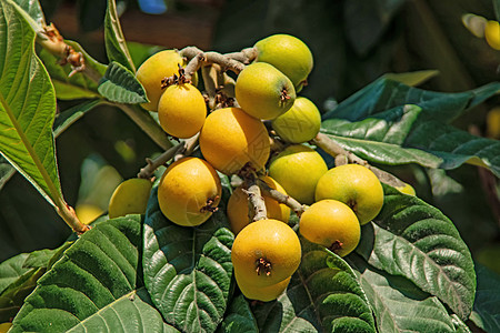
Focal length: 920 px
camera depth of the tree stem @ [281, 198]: 50.6 cm
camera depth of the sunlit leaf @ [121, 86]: 53.5 cm
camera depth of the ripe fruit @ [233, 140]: 50.0 cm
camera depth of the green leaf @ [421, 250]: 54.7 cm
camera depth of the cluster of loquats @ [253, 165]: 51.4 cm
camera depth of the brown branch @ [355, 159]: 56.1 cm
